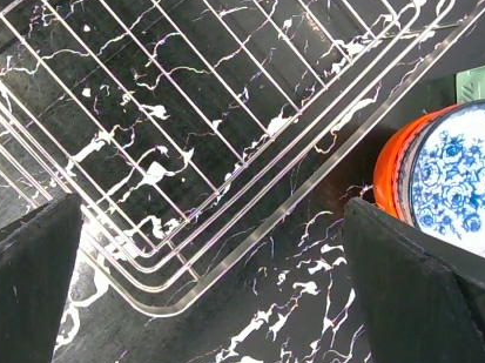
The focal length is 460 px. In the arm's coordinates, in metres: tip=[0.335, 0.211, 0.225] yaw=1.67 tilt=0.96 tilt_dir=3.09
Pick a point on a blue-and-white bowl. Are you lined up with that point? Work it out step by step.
Blue-and-white bowl: pixel (483, 172)
Going straight down, the gripper lands at: (153, 194)
Gap right in the picture ≈ 0.248 m
Gap up in the picture ≈ 0.014 m
Picture right, in the arm's axes = (cos(yaw), sin(yaw)) = (cos(1.67), sin(1.67)) = (-0.099, 0.995)
Picture up, in the arm's axes = (-sin(yaw), cos(yaw)) = (-0.995, -0.099)
Move = gap right × picture right + gap up × picture up = 0.248 × (-0.099, 0.995) + 0.014 × (-0.995, -0.099) = (-0.038, 0.245) m
Target = tip + move = (0.335, 0.211) + (-0.038, 0.245) = (0.297, 0.456) m
Distance to move = √((-0.038)² + 0.245²) = 0.248 m
Lined up (within 0.02 m)? 0.248 ≥ 0.02, so no
